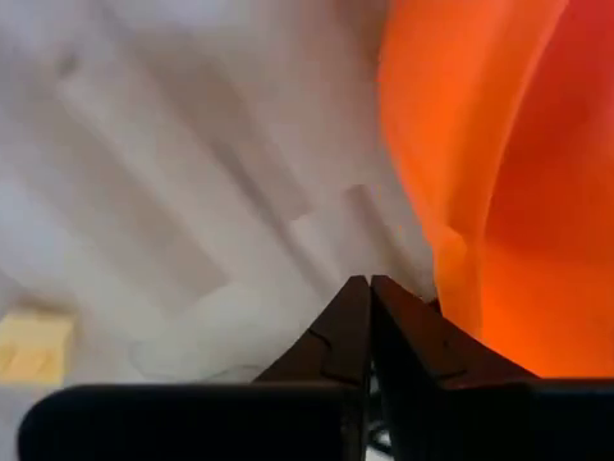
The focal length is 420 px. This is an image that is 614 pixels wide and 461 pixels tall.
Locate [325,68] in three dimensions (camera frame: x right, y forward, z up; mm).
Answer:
(8, 179, 70)

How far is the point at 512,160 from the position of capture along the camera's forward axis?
0.211m

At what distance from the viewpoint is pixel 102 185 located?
19.9cm

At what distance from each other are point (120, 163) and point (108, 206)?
0.079ft

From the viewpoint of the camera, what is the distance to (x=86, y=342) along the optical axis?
0.245 meters

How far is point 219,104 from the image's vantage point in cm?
18.4

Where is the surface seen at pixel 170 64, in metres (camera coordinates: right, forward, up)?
(-0.056, 0.174, 0.068)

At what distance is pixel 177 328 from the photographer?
9.66 inches

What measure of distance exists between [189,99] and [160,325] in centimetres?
13.1

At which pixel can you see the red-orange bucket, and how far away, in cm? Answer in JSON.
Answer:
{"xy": [571, 167], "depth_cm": 21.3}

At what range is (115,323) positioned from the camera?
240 millimetres

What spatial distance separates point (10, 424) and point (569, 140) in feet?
1.228

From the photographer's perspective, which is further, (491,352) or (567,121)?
(567,121)

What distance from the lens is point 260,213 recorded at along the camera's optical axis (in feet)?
0.695

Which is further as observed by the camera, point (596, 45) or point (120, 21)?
point (596, 45)

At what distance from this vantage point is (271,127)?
190 millimetres

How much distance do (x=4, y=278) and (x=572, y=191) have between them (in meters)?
0.300

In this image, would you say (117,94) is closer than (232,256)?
Yes
